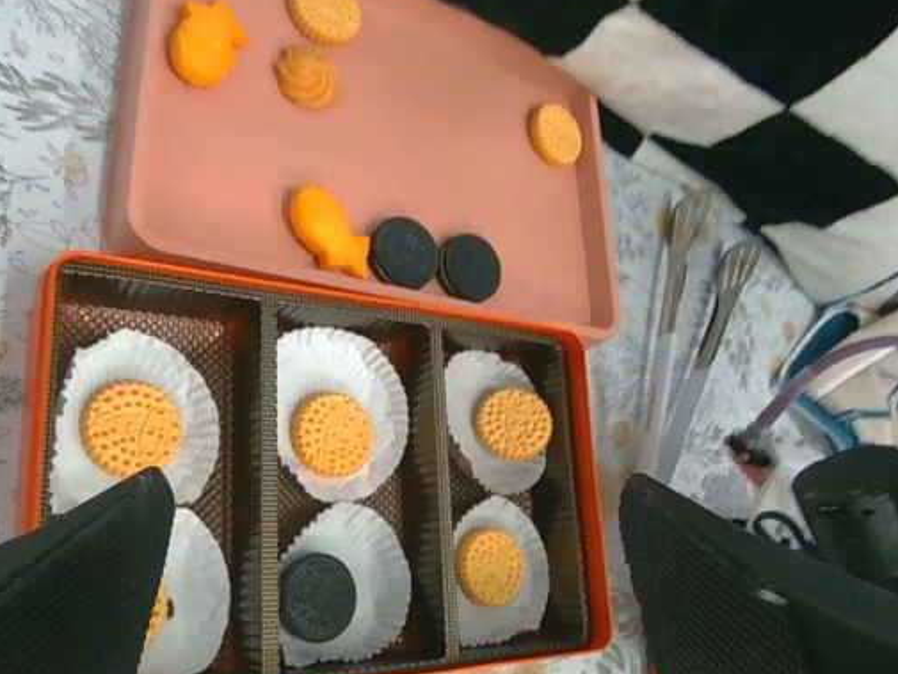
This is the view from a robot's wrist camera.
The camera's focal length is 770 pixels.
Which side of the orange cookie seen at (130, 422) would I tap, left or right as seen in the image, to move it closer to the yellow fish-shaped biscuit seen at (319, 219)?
left
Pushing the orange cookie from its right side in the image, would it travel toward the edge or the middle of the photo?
the edge
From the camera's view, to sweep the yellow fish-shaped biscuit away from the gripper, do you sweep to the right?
no
